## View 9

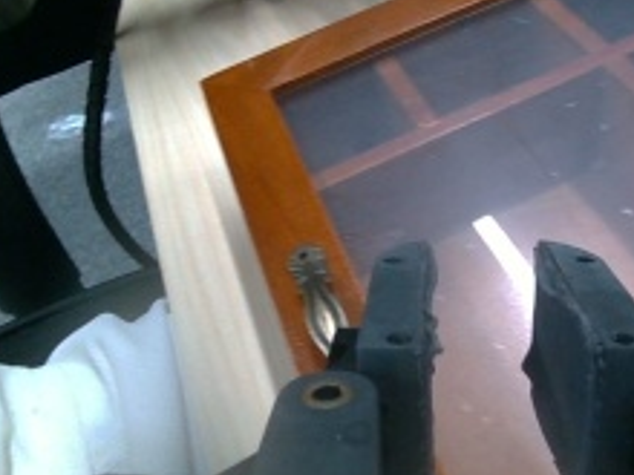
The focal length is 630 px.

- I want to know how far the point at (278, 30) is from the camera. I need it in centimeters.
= 36.7
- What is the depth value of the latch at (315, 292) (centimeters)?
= 16.7
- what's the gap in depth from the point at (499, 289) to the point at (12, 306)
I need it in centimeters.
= 35.4
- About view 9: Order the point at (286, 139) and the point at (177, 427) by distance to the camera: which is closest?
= point at (286, 139)
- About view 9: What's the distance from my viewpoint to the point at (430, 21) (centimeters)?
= 23.5
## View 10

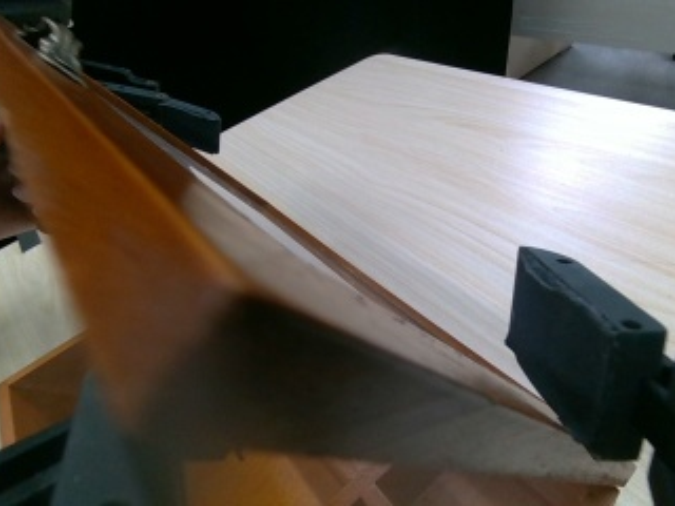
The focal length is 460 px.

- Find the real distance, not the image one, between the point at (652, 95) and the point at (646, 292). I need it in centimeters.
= 194.9
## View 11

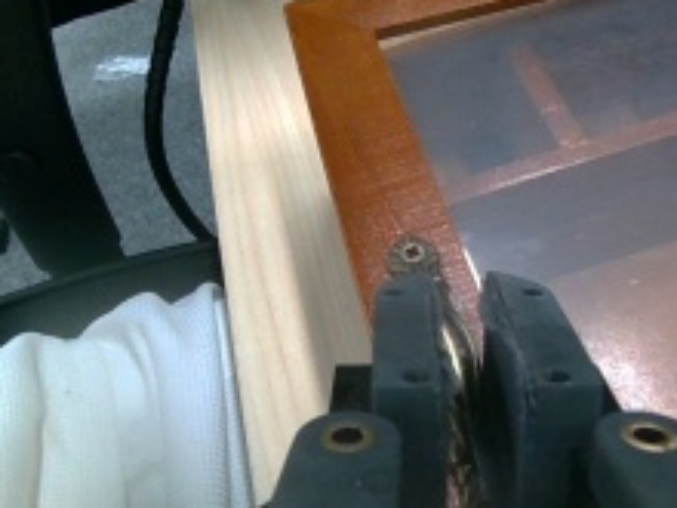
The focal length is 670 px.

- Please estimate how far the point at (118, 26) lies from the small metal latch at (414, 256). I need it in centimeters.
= 182.6
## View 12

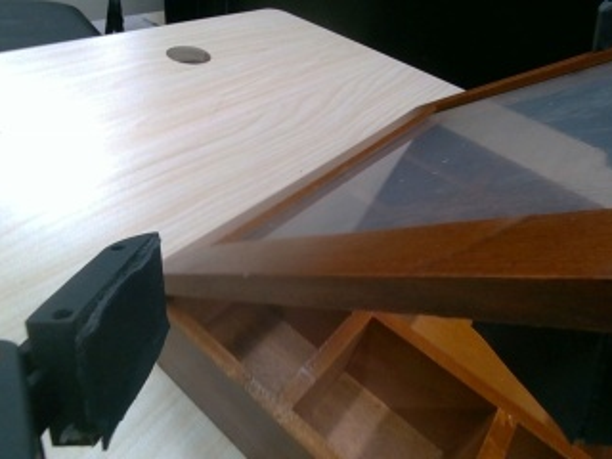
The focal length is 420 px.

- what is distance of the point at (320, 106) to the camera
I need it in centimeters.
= 42.8
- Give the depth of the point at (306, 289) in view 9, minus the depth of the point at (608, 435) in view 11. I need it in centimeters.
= 9.9
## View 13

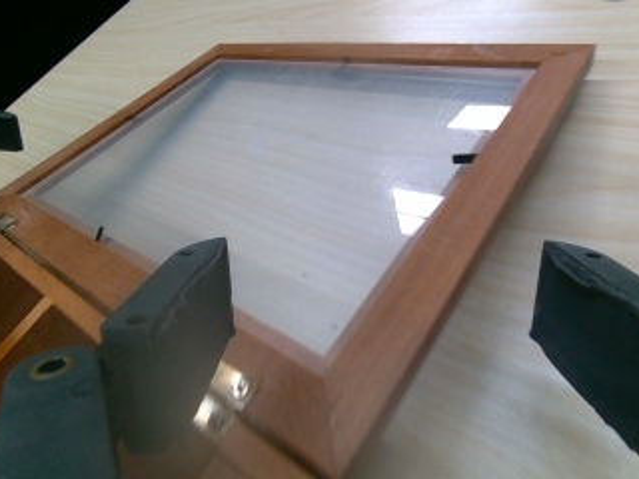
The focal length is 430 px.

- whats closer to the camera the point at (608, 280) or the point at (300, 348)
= point at (608, 280)
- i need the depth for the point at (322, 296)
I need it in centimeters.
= 17.9
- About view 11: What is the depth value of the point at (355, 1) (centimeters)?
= 21.8
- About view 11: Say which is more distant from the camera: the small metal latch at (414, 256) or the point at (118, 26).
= point at (118, 26)
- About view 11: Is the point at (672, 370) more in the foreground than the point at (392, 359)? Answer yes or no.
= No.
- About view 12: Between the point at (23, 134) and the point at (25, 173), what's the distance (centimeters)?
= 4.9
